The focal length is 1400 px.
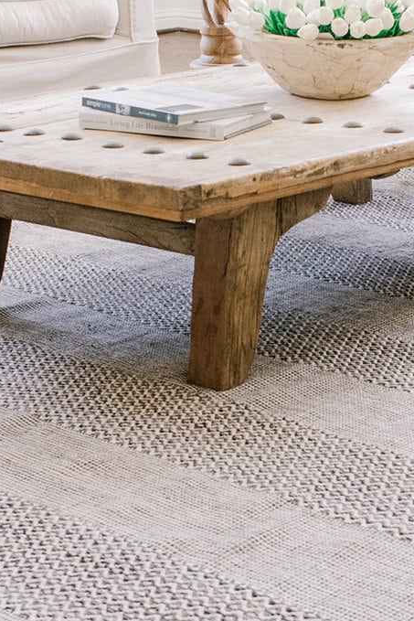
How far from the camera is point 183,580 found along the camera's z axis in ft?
5.04

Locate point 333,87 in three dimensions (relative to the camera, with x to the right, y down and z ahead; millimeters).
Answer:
(222, -393, 2454)

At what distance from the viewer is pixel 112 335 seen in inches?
92.5

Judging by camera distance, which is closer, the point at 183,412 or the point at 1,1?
the point at 183,412

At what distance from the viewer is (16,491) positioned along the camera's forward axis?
69.3 inches

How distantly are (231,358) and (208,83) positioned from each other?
0.77 metres

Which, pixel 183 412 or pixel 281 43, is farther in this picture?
pixel 281 43

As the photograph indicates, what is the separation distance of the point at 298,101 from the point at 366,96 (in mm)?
148

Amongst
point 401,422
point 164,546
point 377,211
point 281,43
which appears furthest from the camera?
point 377,211

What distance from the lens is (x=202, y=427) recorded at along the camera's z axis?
1.96 m

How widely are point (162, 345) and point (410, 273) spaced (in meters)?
0.62

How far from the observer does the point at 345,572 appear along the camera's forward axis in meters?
1.55

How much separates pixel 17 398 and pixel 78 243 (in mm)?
889

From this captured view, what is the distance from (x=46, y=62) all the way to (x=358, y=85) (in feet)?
4.38

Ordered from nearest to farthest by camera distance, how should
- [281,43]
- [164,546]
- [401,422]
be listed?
1. [164,546]
2. [401,422]
3. [281,43]

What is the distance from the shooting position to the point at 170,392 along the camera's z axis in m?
2.10

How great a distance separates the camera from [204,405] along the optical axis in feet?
6.69

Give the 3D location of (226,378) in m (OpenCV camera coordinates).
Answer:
(0.03, 0.10, 2.10)

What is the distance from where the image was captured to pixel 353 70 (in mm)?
2421

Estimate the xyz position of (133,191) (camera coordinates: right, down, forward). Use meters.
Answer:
(-0.10, -0.16, 1.86)

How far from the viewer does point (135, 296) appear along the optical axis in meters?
2.55

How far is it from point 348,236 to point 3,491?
1.36 metres
